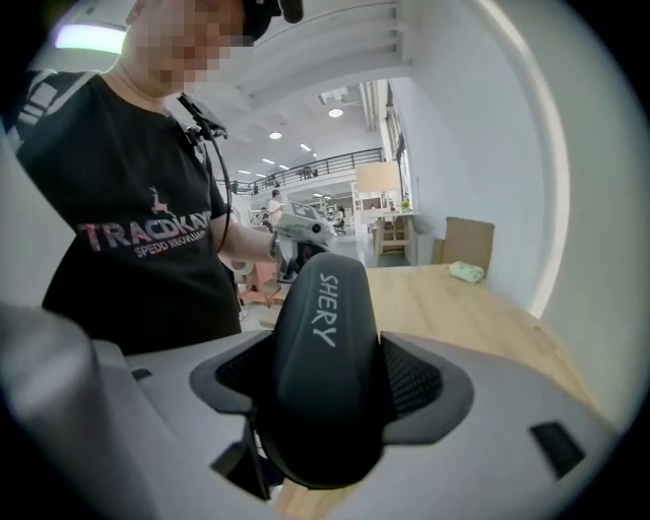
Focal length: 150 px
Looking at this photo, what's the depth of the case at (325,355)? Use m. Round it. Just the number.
0.07
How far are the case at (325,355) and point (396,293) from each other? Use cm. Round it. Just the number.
61
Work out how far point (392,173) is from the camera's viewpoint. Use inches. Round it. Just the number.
109
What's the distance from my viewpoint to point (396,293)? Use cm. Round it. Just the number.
59
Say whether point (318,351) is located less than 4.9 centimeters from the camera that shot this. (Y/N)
N.
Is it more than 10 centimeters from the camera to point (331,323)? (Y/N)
N.
